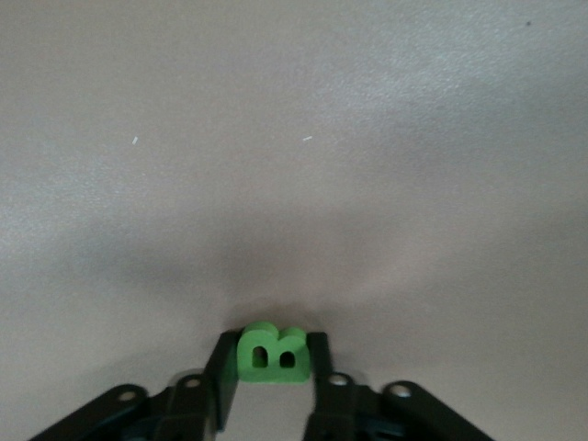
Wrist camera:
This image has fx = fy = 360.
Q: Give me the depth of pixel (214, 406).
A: 4.8 inches
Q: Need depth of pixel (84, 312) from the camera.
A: 6.2 inches
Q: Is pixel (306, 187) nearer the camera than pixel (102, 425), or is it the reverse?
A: pixel (102, 425)
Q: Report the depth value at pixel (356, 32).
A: 5.4 inches
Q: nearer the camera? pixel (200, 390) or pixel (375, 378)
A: pixel (200, 390)
